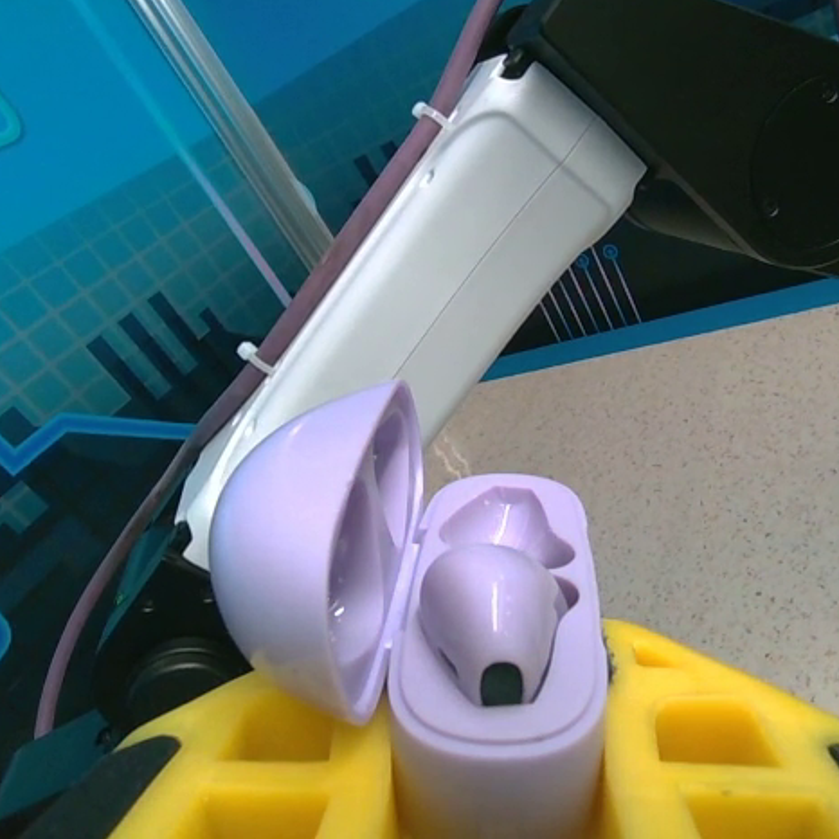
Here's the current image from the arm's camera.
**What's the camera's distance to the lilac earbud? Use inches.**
~2.3 in

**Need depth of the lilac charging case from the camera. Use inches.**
~2.3 in

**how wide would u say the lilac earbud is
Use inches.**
~0.5 in

